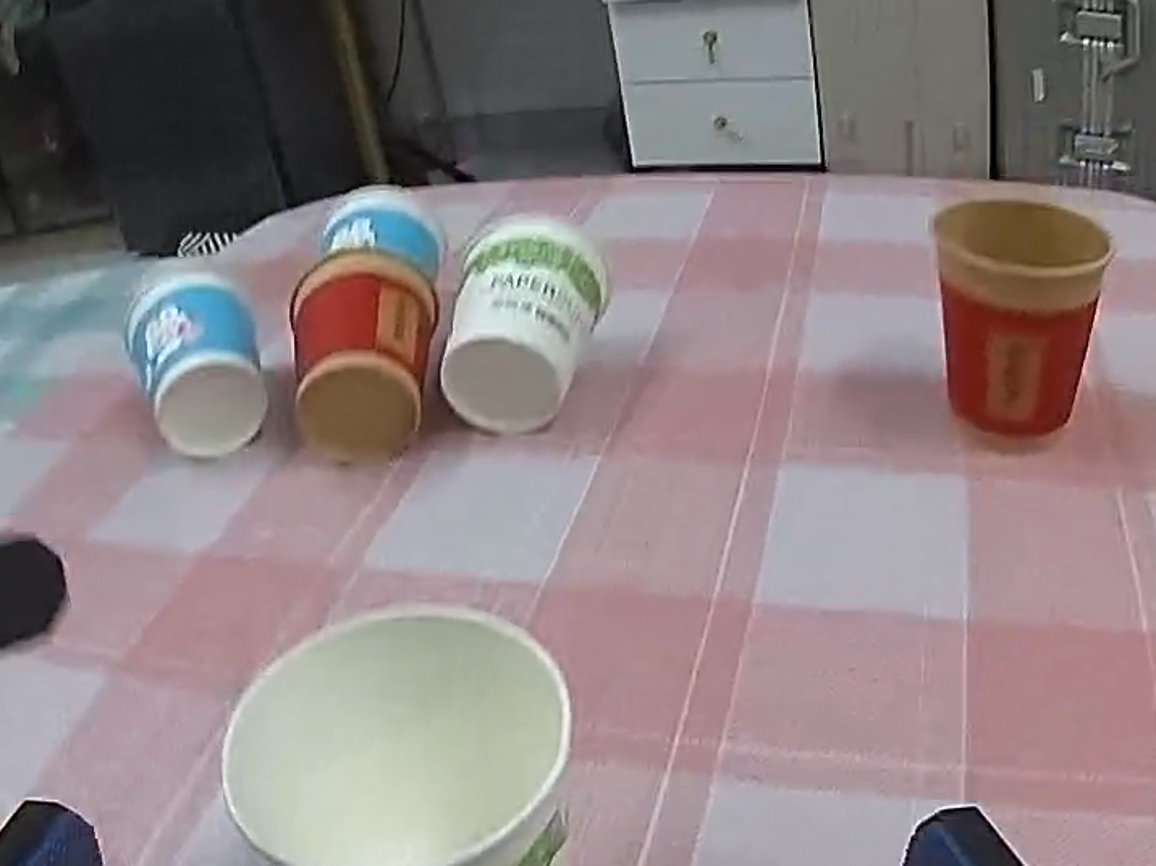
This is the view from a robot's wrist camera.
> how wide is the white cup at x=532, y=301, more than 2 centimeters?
Yes.
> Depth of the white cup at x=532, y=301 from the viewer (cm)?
Approximately 41.5 centimeters.
